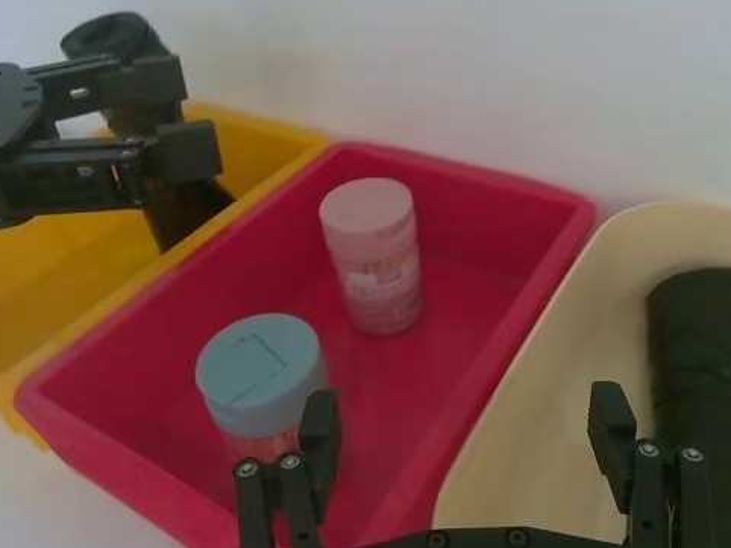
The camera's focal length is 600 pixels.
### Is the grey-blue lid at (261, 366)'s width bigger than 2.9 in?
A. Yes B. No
B

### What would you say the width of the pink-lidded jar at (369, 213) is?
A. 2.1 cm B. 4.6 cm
B

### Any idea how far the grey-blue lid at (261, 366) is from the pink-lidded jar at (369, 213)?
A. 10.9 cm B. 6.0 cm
A

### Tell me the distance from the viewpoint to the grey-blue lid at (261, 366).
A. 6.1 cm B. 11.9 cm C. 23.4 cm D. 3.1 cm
C

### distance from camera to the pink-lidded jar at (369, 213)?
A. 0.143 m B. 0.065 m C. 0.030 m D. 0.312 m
D

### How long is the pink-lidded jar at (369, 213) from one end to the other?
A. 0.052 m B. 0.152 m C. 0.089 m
C

